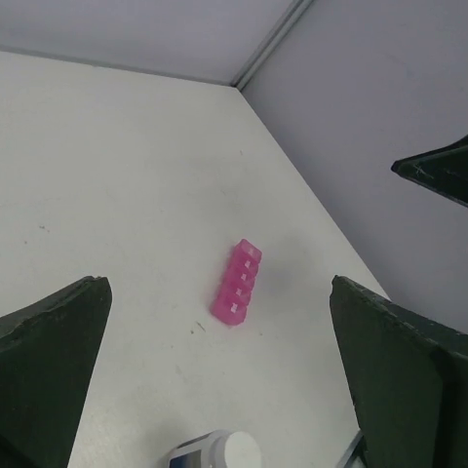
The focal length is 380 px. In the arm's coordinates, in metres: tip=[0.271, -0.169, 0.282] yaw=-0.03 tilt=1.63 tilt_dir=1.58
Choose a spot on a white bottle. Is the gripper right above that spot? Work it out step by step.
White bottle: pixel (219, 448)
Spot straight below the gripper: (38, 443)
Error right in the picture ≈ 0.125 m
Error up in the picture ≈ -0.001 m
Picture right, in the arm's axes = (cos(yaw), sin(yaw)) = (cos(-0.03), sin(-0.03)) = (1.000, -0.030)
Picture up, in the arm's axes = (-sin(yaw), cos(yaw)) = (0.030, 1.000)
Move = error right * picture right + error up * picture up = 0.125 * (1.000, -0.030) + (-0.001) * (0.030, 1.000) = (0.125, -0.005) m
Target = tip + move = (0.271, -0.169) + (0.125, -0.005) = (0.396, -0.174) m
Distance to move = sqrt(0.125^2 + (-0.005)^2) = 0.125 m
Lined up (within 0.02 m)? 0.125 >= 0.02, so no
